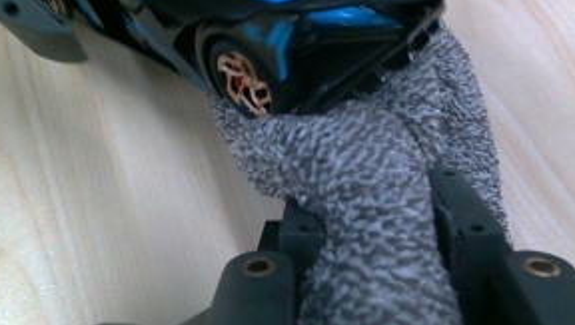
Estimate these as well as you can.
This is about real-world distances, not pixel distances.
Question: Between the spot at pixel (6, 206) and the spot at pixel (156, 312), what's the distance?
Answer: 5.9 cm

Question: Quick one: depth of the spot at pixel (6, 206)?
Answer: 14.0 cm

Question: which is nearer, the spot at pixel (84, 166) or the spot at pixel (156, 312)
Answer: The spot at pixel (156, 312)

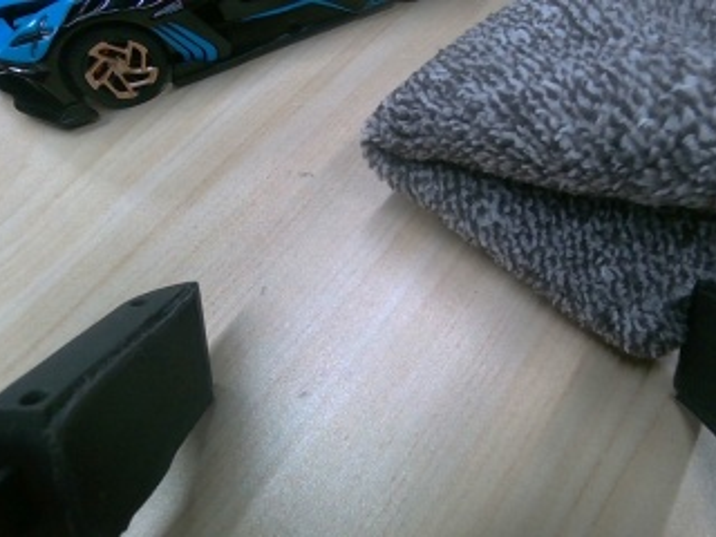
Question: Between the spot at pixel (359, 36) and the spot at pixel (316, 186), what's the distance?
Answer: 5.6 cm

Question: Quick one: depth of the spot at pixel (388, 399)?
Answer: 9.8 cm

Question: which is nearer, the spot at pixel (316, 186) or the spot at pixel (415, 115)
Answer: The spot at pixel (415, 115)

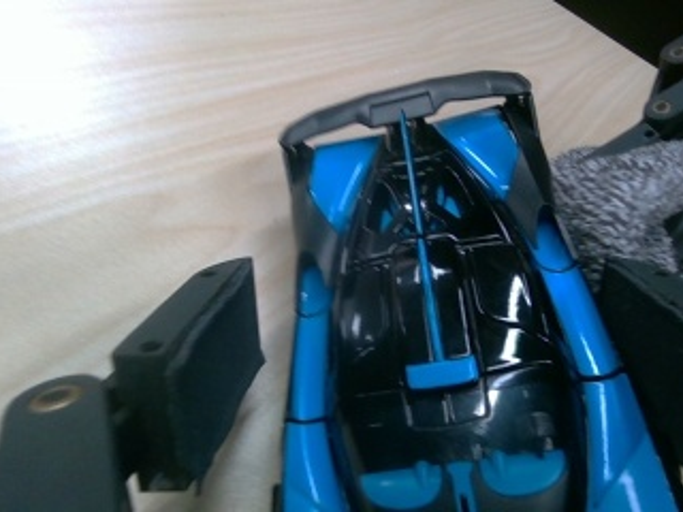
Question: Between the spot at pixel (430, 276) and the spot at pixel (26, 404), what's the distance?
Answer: 6.4 cm

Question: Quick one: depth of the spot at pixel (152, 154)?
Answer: 15.2 cm

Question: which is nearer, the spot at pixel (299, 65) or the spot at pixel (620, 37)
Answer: The spot at pixel (299, 65)

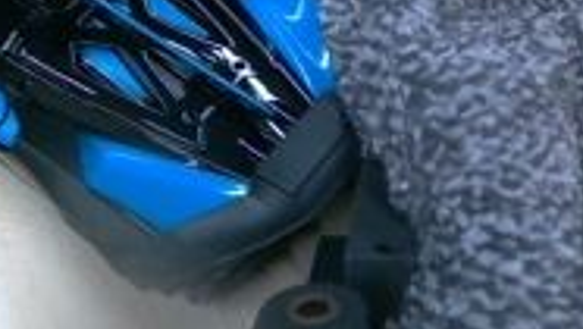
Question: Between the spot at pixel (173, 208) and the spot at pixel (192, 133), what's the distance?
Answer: 1.4 cm

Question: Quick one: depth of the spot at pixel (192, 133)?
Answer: 13.0 cm

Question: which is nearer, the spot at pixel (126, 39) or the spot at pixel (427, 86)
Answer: The spot at pixel (427, 86)

